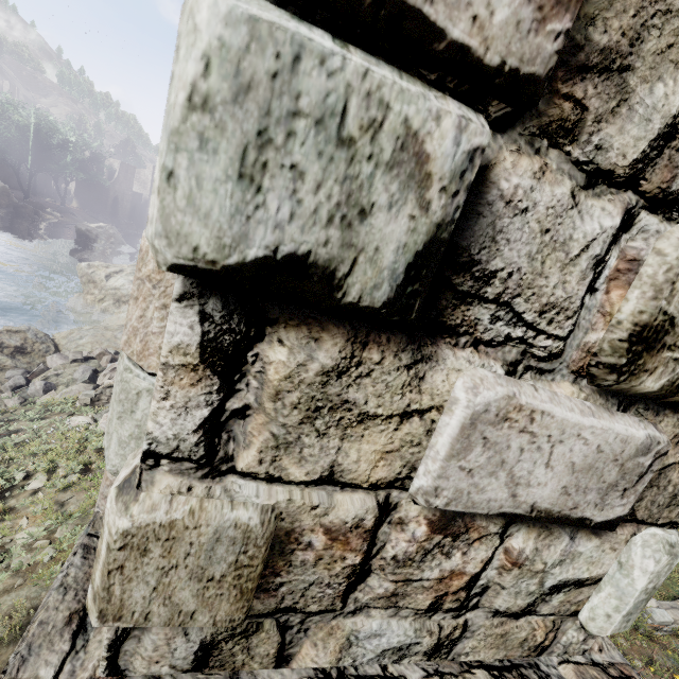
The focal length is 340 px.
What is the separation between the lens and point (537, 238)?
1.02m

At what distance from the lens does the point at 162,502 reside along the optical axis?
1038 millimetres

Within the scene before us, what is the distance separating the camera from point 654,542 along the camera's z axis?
161 cm

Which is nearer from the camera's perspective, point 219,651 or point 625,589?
point 219,651

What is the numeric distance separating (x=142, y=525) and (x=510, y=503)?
1.28 meters

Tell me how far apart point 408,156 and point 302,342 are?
54 centimetres

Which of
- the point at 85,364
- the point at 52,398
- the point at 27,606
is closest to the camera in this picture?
the point at 27,606

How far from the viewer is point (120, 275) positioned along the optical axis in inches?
691

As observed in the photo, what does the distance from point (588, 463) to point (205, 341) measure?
1457 mm

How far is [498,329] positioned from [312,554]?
1.04 m

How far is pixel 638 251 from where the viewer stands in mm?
1116

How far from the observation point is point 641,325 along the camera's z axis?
3.74 ft

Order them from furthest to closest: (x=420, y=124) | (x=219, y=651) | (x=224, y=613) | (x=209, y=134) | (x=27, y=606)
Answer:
1. (x=27, y=606)
2. (x=219, y=651)
3. (x=224, y=613)
4. (x=420, y=124)
5. (x=209, y=134)

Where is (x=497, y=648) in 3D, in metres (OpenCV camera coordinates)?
(0.81, 1.58, 1.74)

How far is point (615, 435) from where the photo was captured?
1289 millimetres

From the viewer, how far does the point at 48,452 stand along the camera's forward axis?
17.9 feet

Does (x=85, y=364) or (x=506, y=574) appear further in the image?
(x=85, y=364)

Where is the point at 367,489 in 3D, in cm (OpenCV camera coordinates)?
(10, 54, 121)

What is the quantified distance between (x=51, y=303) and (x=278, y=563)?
66.4 feet

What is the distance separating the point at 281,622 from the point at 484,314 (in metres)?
1.41

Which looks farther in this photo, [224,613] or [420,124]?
[224,613]

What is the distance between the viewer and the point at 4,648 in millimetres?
3068

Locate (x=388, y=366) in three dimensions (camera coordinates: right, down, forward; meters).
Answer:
(0.15, 0.08, 1.06)
